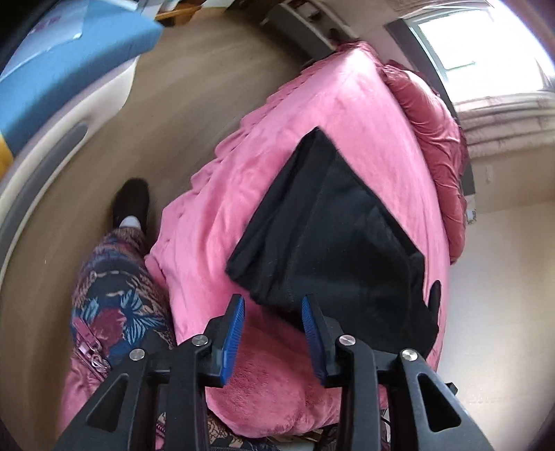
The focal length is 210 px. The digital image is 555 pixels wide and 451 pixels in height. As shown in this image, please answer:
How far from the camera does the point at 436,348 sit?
29.10 inches

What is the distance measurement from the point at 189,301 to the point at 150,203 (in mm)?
467

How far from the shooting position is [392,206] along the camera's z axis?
0.362 m

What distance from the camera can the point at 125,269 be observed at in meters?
0.146

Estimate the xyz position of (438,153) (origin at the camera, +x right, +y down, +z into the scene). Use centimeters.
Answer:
(96.2, -51.2, 87.8)

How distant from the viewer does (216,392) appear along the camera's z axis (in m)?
0.127

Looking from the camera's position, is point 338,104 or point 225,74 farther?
point 225,74

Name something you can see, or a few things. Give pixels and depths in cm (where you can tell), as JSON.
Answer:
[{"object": "pink bed cover", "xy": [312, 115], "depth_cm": 27.7}, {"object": "blue cushioned seat", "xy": [62, 62]}, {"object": "wooden floor", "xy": [156, 115], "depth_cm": 52.4}]

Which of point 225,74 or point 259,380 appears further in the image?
point 225,74

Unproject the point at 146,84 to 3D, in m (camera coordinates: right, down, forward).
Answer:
(-0.447, -0.551, 0.494)

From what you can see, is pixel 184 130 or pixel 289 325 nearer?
pixel 289 325

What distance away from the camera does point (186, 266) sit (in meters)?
0.181

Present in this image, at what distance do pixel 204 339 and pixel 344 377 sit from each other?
5.5 centimetres

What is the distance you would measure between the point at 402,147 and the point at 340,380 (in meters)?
0.694

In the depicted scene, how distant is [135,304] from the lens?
0.129m

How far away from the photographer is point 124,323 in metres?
0.113

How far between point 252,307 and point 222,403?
8.4cm

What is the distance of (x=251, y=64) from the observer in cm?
81.1
